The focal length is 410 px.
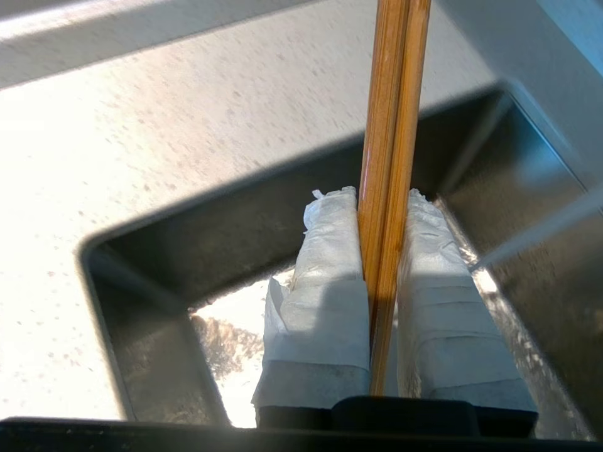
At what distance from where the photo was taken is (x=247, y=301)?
0.510 m

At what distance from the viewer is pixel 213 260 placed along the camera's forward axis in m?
0.425

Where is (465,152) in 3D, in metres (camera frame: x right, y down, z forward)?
(0.196, -0.088, 0.468)

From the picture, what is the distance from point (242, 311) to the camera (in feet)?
1.656

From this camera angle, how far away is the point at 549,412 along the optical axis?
463 mm

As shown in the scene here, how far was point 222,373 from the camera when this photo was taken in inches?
18.74

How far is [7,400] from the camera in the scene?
10.41 inches

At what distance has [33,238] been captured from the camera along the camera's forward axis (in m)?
0.305

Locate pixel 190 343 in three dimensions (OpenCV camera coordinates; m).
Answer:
(-0.125, 0.134, 0.471)

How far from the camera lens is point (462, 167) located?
0.492 m

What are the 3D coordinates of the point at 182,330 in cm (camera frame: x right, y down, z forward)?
(-13.4, 11.9, 47.3)

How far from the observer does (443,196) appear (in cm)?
55.5
